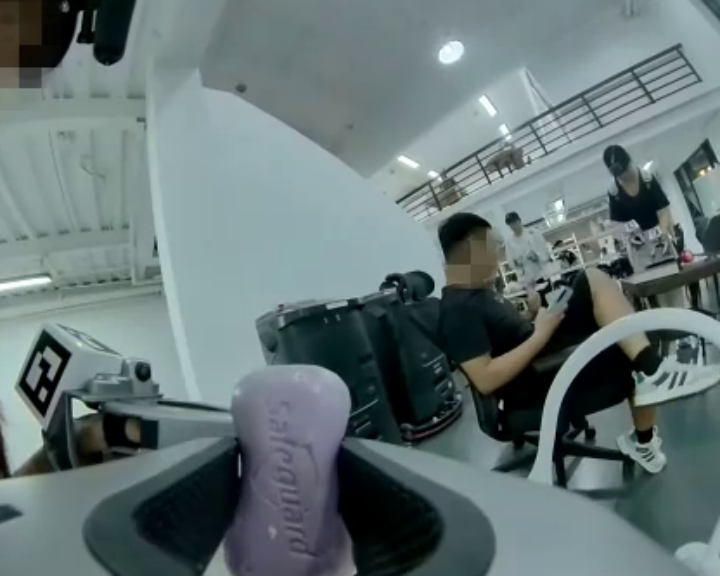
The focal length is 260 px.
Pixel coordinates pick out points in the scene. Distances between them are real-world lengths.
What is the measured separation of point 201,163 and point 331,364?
1024 mm

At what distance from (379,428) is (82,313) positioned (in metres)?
4.285

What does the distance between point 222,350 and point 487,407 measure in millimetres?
985

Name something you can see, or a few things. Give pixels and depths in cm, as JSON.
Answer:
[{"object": "soap", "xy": [289, 486], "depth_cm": 7.6}]

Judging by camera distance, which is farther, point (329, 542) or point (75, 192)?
point (75, 192)

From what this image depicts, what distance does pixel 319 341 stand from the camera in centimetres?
118.2

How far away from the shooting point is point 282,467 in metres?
0.078

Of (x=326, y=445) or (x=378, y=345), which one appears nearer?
(x=326, y=445)

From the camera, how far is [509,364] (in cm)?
84.4

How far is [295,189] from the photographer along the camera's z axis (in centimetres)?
239.5

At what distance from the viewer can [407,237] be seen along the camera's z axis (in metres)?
3.659

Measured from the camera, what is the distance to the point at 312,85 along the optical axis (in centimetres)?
439.8

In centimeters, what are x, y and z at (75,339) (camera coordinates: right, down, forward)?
(-19.3, 3.2, 11.0)

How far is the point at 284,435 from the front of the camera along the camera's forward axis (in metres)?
0.082

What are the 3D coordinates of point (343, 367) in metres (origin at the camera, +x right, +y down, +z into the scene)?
(-0.070, 0.379, 1.215)

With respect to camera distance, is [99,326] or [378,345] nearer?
[378,345]

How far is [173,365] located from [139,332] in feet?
2.503

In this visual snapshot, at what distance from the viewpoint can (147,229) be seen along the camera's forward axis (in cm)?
200.3
